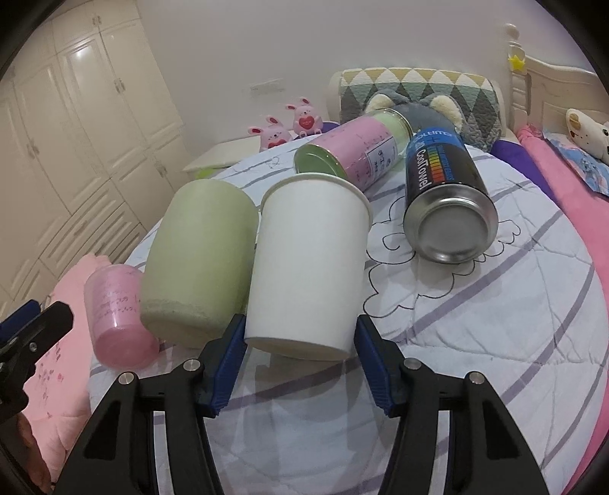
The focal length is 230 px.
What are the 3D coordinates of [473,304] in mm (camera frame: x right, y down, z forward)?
(106, 27, 113)

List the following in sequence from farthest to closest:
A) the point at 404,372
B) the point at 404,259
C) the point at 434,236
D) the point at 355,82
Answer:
the point at 355,82, the point at 404,259, the point at 434,236, the point at 404,372

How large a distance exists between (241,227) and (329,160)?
0.286 feet

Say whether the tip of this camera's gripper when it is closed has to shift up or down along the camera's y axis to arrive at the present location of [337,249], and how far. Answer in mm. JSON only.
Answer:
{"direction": "up", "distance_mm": 41}

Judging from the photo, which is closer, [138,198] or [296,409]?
[296,409]

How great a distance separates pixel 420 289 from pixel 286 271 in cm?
9.0

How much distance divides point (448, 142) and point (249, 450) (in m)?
0.240

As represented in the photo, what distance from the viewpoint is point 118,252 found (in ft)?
4.495

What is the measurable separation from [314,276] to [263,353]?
68 mm

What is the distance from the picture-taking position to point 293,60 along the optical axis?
0.872 m

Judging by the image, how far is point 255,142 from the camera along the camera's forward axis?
127.2cm

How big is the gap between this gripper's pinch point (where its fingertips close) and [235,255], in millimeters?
58

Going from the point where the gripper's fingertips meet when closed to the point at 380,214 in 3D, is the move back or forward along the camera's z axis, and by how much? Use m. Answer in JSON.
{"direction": "forward", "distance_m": 0.061}

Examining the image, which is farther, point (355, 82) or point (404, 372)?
point (355, 82)

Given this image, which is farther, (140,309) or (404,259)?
(404,259)

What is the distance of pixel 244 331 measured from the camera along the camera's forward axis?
0.102 meters

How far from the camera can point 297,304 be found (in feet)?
0.310

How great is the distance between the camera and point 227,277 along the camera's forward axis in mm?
130

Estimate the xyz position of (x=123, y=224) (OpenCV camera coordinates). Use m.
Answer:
(-1.308, -0.264, 1.363)

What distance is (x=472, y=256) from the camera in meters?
0.123

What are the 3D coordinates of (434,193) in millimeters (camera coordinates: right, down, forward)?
(74, -37, 111)

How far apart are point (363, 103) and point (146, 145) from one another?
5.099 ft

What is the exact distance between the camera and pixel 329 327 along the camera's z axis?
94 mm

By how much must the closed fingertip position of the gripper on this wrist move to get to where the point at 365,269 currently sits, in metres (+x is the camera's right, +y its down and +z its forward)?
(0.044, -0.031, 0.028)

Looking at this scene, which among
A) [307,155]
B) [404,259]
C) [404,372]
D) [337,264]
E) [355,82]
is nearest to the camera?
[404,372]

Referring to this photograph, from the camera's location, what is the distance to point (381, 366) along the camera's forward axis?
0.076m

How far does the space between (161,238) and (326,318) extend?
0.116 meters
